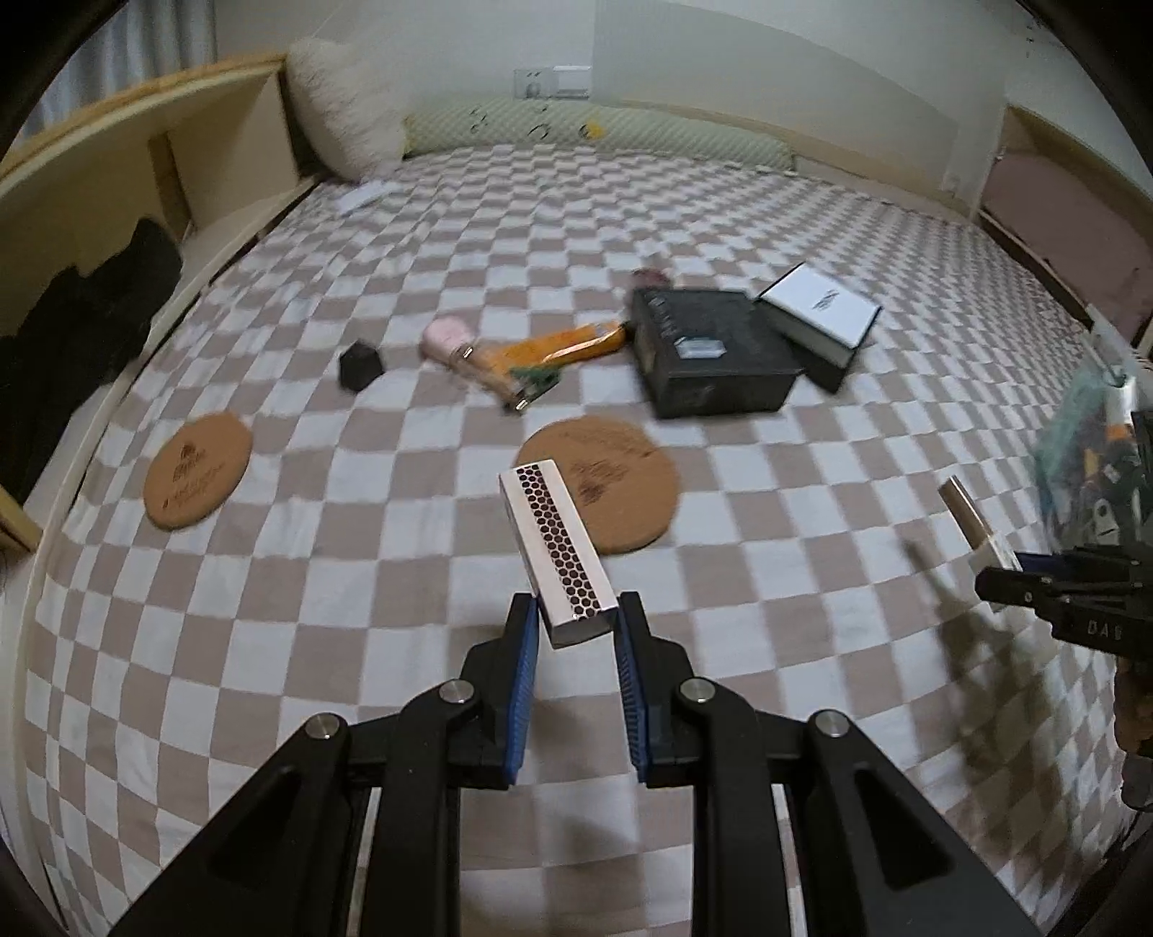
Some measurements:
Would a hand coming straight in from the right edge of the frame pass the orange packet at x=570, y=347's horizontal position before reaching the small black cube at x=361, y=365's?
1: no 2: yes
2

Towing the white matchbox and the small black cube at x=361, y=365 away from the lens together, is the small black cube at x=361, y=365 the trailing one?
1: no 2: yes
1

Suppose the orange packet at x=570, y=347 and the white matchbox were aligned directly in front of the lens, one behind the other. Which would hide the other, the orange packet at x=570, y=347 or the white matchbox?
1: the white matchbox 2: the orange packet
1

With a gradient filter shading the lower part of the frame, which of the white matchbox or the pink-capped bottle at x=451, y=339 receives heavier shading?
1: the white matchbox 2: the pink-capped bottle
1

Suppose wrapping paper unrolled sideways across the frame reached the small black cube at x=361, y=365 first and the white matchbox second. Which edge, right or left, did it start at?
1: right 2: left
2

